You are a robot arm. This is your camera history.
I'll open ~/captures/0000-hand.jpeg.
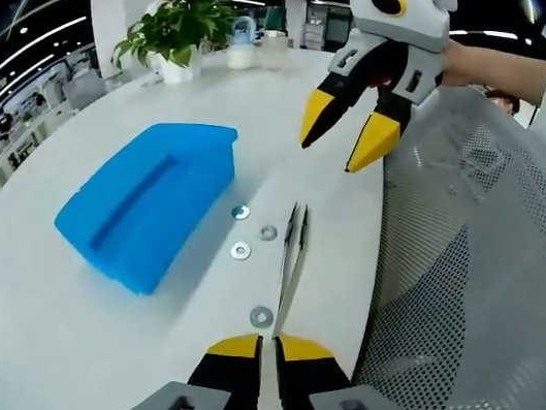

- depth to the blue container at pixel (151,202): 206 mm
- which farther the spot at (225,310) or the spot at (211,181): the spot at (211,181)
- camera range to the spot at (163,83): 633 mm
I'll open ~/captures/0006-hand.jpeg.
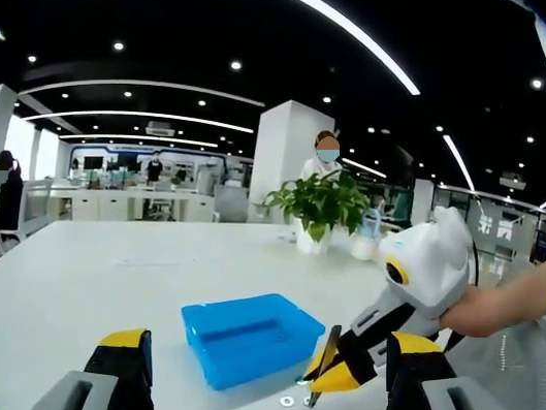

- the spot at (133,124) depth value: 4145 mm
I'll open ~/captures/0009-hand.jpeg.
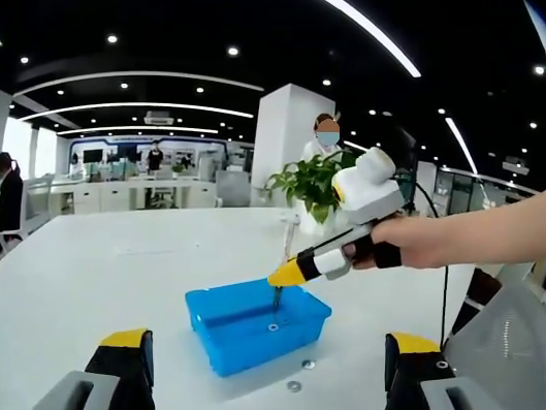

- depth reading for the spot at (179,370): 178 mm
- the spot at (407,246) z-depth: 200 mm
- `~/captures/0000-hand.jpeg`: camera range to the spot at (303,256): 169 mm
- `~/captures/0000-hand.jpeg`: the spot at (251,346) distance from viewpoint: 85 mm
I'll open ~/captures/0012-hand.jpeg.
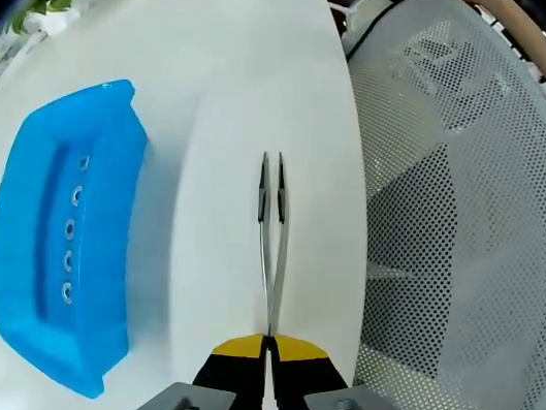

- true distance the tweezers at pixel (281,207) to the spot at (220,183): 41 mm
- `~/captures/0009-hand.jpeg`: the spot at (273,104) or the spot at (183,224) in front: the spot at (183,224)
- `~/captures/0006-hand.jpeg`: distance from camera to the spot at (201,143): 4836 mm
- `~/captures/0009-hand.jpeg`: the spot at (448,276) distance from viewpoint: 507 mm
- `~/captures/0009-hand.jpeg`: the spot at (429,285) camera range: 447 mm
